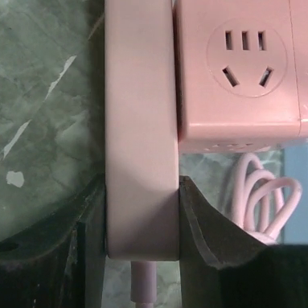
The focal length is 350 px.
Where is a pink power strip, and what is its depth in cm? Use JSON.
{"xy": [136, 91], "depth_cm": 13.1}
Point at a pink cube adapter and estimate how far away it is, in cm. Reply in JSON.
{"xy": [253, 67], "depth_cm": 12.8}
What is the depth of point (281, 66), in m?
0.129
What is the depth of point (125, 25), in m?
0.135
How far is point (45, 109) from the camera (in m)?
0.143
